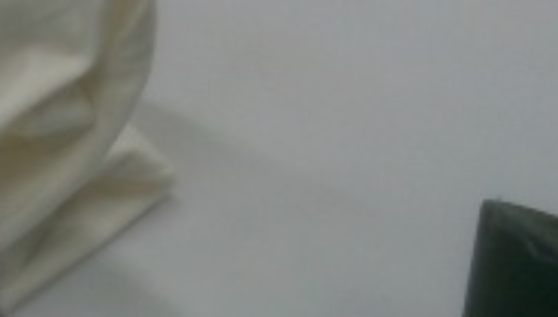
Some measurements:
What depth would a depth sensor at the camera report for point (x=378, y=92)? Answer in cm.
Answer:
Somewhere near 30.5 cm.
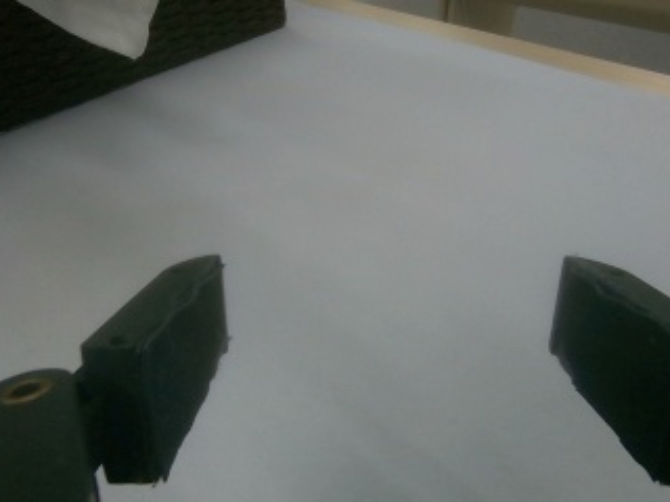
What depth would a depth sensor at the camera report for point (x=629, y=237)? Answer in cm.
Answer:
Somewhere near 23.7 cm.
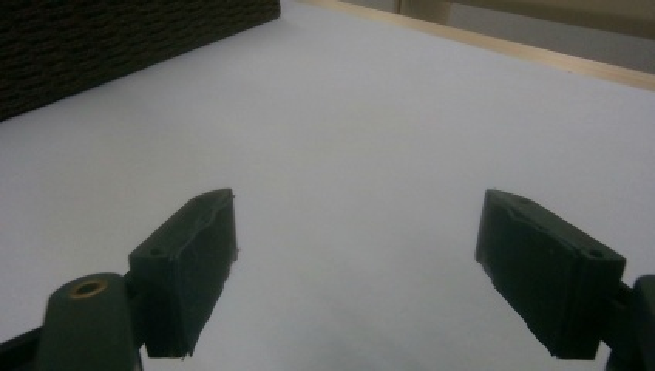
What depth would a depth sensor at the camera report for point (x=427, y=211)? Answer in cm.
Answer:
Somewhere near 22.0 cm.
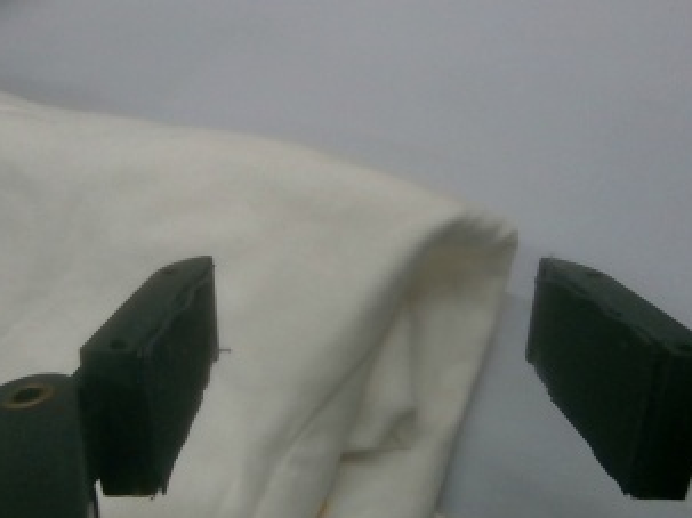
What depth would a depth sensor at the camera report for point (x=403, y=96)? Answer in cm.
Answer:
Somewhere near 25.2 cm.
